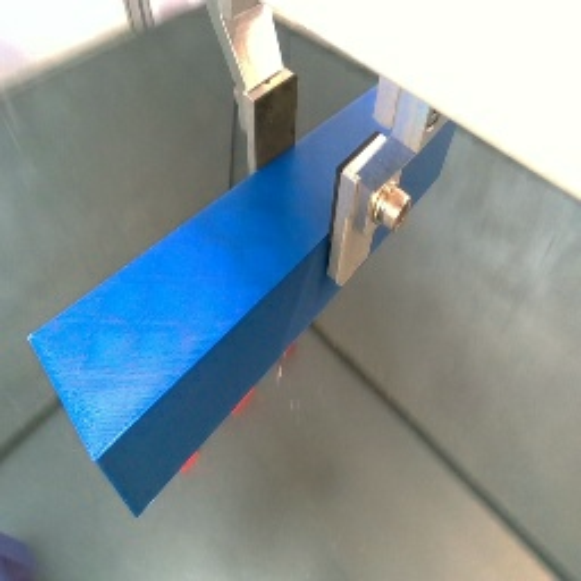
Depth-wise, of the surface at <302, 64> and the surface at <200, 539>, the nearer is the surface at <200, 539>.
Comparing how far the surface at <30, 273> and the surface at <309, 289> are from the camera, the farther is the surface at <30, 273>.
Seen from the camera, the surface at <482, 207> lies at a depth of 31.4 cm.
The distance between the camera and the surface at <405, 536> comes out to 30.4 cm.
